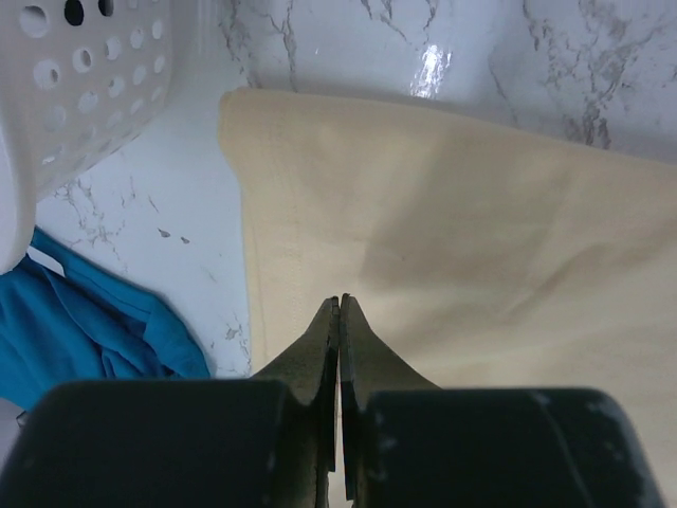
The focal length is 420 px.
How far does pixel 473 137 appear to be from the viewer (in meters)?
0.129

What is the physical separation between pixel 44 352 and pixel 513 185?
316 millimetres

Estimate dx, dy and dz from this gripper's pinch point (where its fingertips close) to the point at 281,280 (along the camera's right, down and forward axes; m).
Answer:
(-0.027, -0.007, 0.043)

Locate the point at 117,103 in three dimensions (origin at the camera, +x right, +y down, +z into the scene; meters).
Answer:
(-0.072, -0.049, 0.131)

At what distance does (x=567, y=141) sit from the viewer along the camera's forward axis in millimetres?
123

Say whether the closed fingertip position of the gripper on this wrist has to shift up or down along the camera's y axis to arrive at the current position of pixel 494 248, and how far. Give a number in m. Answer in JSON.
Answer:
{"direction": "up", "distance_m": 0.021}

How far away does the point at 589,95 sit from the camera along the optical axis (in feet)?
0.387

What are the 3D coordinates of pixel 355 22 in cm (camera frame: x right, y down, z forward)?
(0.4, -7.4, 13.1)

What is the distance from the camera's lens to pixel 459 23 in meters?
0.121

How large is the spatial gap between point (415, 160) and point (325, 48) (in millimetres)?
49

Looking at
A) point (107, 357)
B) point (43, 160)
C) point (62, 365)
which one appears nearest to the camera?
point (43, 160)

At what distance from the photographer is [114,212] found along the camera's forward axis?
0.223m

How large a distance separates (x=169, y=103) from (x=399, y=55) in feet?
0.330

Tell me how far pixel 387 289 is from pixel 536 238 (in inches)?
2.32

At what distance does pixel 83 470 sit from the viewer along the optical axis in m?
0.030

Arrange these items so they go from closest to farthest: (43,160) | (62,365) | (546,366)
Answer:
1. (43,160)
2. (546,366)
3. (62,365)

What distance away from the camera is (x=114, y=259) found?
0.246 meters

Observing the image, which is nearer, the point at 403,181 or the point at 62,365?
the point at 403,181

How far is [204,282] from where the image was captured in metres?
0.224

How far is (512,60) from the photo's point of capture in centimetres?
12.0

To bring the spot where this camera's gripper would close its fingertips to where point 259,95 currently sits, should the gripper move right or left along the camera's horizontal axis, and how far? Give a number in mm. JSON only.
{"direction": "left", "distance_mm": 28}

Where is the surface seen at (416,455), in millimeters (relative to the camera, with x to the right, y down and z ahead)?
(5, 15, 31)

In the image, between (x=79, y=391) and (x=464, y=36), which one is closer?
(x=79, y=391)

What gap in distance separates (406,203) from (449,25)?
56mm

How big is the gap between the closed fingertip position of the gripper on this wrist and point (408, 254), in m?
0.033

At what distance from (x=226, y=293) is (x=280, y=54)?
12.6cm
